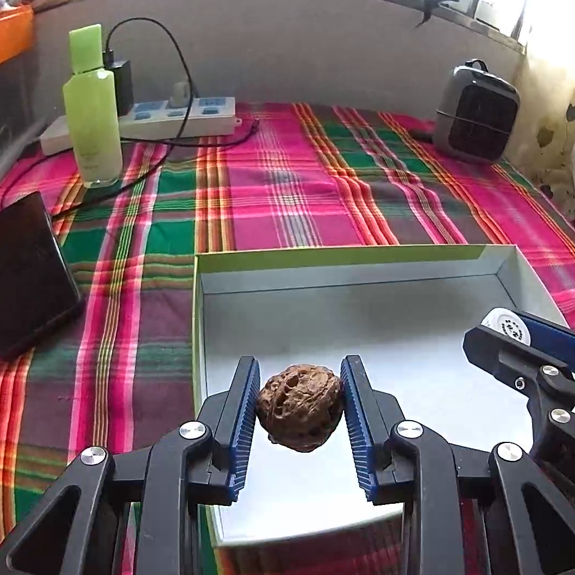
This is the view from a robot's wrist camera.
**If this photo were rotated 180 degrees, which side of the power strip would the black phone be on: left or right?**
right

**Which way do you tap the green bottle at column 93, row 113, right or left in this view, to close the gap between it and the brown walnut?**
right

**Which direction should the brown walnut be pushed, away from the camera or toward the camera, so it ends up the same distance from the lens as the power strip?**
away from the camera

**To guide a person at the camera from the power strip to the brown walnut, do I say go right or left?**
right

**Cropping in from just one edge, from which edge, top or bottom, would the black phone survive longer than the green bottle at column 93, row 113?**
top

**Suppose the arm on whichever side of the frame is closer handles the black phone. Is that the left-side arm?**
yes

